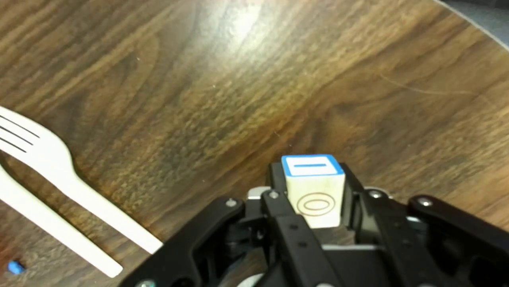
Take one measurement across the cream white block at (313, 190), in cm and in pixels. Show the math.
Actual span ≈ 3.9 cm
Opposite edges: (313, 154), (315, 228)
Apparent span = √((315 - 313)² + (228 - 154)²) = 74 px
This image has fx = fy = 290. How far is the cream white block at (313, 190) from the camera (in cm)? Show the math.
Distance = focal length × actual span / apparent span = 290 × 3.9 / 74 = 15.3 cm
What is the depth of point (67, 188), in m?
0.170
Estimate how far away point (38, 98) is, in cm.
16.5
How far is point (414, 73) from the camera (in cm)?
16.9
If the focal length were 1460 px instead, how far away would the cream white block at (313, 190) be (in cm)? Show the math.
Distance = focal length × actual span / apparent span = 1460 × 3.9 / 74 = 76.9 cm
